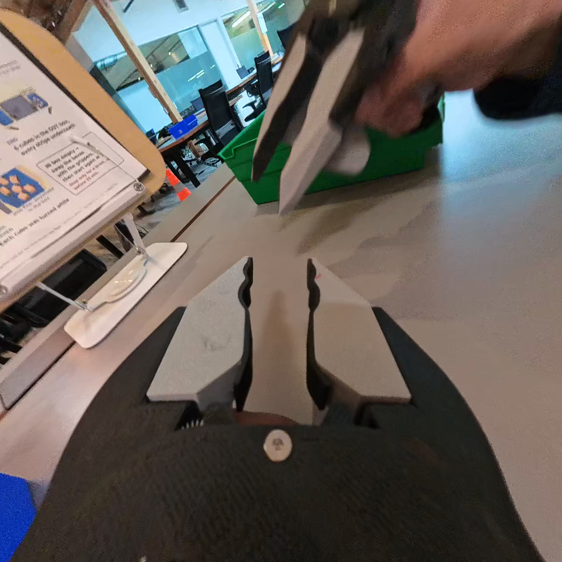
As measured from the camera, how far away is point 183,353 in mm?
75

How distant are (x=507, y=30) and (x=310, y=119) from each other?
0.114 metres

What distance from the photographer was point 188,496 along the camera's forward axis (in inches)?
1.68

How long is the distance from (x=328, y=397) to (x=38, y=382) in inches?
18.19

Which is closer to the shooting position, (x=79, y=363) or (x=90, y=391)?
(x=90, y=391)

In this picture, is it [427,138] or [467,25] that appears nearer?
[467,25]

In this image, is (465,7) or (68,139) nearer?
(465,7)

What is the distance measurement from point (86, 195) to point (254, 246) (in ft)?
0.731

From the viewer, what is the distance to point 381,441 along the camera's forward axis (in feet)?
0.166

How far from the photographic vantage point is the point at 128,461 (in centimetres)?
4.7

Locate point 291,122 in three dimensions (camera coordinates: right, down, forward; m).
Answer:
(0.009, -0.129, 0.192)

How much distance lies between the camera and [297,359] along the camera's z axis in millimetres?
190

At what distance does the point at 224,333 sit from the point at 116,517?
48mm

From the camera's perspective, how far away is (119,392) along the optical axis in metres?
0.064

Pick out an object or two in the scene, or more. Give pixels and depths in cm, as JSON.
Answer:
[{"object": "green bin", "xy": [392, 158], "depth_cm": 28.8}, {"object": "grey table", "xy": [441, 273], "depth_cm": 18.7}]

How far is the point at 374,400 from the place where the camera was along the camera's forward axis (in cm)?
6.3

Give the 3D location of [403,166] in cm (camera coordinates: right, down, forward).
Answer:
(15.2, -14.2, 29.3)

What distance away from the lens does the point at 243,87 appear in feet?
11.237
